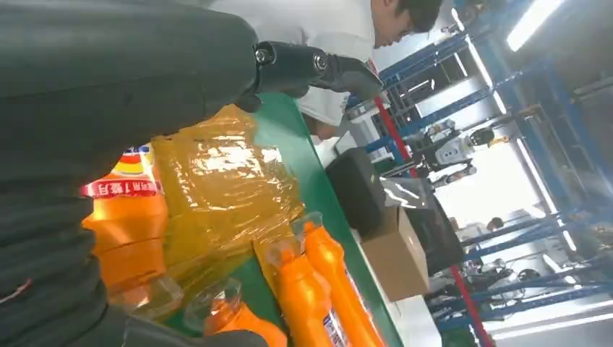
Relative to point (144, 221), how far back does point (384, 272) sit?
(1) 44 cm
(2) 19 cm
(3) 67 cm
(4) 29 cm

(3)

Depth estimate for point (398, 270), please.
(1) 142 cm
(2) 90 cm
(3) 57 cm
(4) 223 cm

(2)

For this image, determine the depth of point (112, 202).
(1) 22 cm
(2) 48 cm
(3) 10 cm

(1)

camera to point (213, 296) distance pls
(1) 107 cm
(2) 59 cm
(3) 32 cm
(4) 194 cm

(3)

Find the depth of point (376, 259).
(1) 206 cm
(2) 91 cm
(3) 137 cm

(2)

Need depth of point (145, 224) from the camera.
(1) 44 cm
(2) 7 cm
(3) 24 cm
(4) 13 cm

(3)

Quick check: how far is point (376, 259) from point (398, 270)?
(1) 7 cm
(2) 14 cm

(1)

